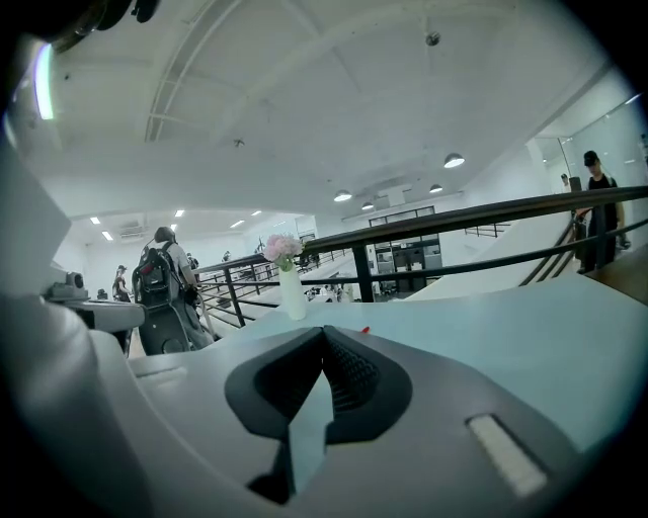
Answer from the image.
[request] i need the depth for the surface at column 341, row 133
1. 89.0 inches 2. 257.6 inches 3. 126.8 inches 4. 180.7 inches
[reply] 3. 126.8 inches
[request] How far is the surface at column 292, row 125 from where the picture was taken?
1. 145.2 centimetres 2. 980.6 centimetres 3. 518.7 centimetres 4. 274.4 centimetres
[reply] 4. 274.4 centimetres
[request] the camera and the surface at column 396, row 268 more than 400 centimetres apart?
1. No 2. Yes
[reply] 2. Yes
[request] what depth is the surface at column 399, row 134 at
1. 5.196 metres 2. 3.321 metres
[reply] 2. 3.321 metres
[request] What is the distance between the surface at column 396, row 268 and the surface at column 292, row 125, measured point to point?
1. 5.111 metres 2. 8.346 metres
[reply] 2. 8.346 metres
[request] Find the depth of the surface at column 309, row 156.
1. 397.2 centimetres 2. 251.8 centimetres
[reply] 1. 397.2 centimetres
